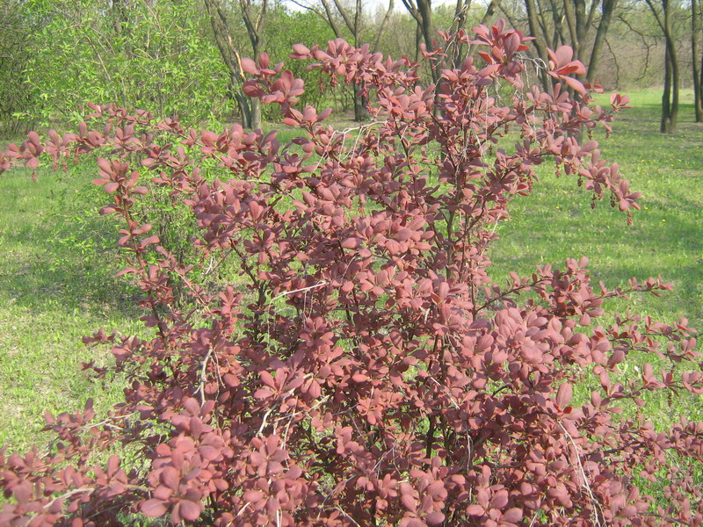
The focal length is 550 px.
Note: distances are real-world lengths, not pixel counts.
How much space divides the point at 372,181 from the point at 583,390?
2743 mm

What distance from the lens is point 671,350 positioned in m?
1.88

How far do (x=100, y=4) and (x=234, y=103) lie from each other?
1.55 m

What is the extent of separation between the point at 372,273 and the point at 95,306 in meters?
4.73

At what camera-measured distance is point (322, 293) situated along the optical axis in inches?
71.2

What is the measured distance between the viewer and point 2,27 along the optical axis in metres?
15.9

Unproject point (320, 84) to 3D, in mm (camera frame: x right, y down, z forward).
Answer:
(-120, -687, 2100)

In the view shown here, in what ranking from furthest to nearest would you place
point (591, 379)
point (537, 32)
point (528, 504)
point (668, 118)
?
point (668, 118), point (537, 32), point (591, 379), point (528, 504)

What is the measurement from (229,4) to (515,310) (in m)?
23.1

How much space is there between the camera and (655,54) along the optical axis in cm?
3906

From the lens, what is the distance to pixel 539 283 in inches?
78.1

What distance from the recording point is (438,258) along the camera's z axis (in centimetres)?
199

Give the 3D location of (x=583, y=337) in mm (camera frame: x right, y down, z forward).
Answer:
(626, 200, 1472)

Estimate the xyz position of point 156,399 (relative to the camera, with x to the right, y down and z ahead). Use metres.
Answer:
(-0.63, 0.44, 1.77)

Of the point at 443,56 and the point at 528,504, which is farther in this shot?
the point at 443,56

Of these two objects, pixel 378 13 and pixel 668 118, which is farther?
pixel 378 13

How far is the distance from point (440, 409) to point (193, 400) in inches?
31.2

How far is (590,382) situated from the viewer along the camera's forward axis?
383 cm

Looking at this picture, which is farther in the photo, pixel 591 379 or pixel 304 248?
pixel 591 379

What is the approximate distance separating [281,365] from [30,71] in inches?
194

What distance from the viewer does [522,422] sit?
5.33ft

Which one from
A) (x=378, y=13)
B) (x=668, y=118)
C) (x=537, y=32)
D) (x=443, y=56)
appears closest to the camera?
(x=443, y=56)

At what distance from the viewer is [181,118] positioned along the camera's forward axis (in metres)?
4.79
